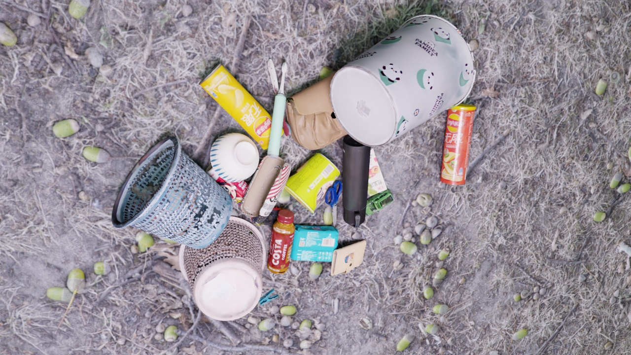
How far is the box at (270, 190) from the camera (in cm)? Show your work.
Opposite edges: (282, 160), (252, 222)
Actual span across the view ≈ 16.3 cm
Apparent span = √((282 - 252)² + (222 - 160)²) = 69 px
Focal length ≈ 450 px
Distance = focal length × actual span / apparent span = 450 × 16.3 / 69 = 106.3 cm
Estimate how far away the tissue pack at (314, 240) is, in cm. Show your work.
Opposite edges: (292, 243), (337, 243)
Actual span across the view ≈ 12.1 cm
Apparent span = 337 - 292 = 45 px
Distance = focal length × actual span / apparent span = 450 × 12.1 / 45 = 121.0 cm
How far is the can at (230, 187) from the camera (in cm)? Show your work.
Opposite edges: (206, 171), (247, 189)
Actual span across the view ≈ 10.7 cm
Apparent span = √((247 - 206)² + (189 - 171)²) = 45 px
Distance = focal length × actual span / apparent span = 450 × 10.7 / 45 = 107.0 cm
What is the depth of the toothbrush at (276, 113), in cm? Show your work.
Opposite edges: (272, 60), (271, 156)
Actual span across the view ≈ 22.0 cm
Apparent span = √((272 - 271)² + (156 - 60)²) = 96 px
Distance = focal length × actual span / apparent span = 450 × 22.0 / 96 = 103.1 cm
